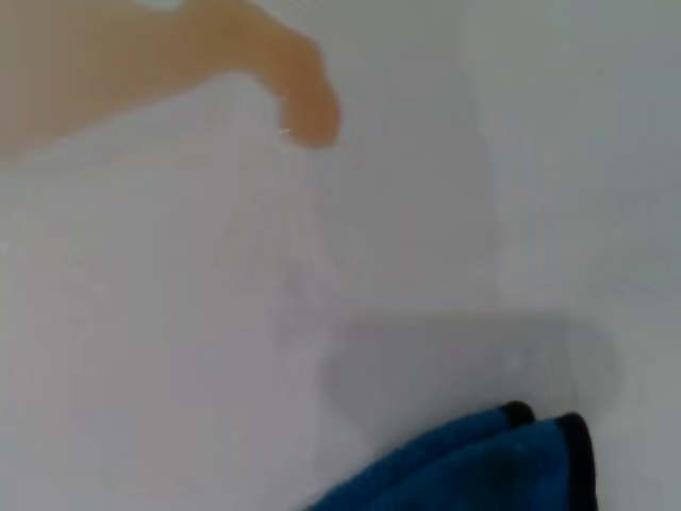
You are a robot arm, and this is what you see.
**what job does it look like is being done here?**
it looks like a pale surface is being wiped down with a cloth.

**How far is point [173, 347] from me, looking through this camera? Report lengths in centimeters.**
19.6 cm

**What's the depth of point [170, 397] in this frame? Report lengths in centimeters.**
19.5 cm

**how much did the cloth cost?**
i can't tell the price from a photo.

**What's the depth of the stain @ [288, 86] in this frame? Report lengths in centimeters.**
21.0 cm

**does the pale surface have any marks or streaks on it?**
yes, there are some faint greyish smudges or shadowy patches across it.

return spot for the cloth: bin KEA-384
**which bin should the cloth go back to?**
bin KEA-384

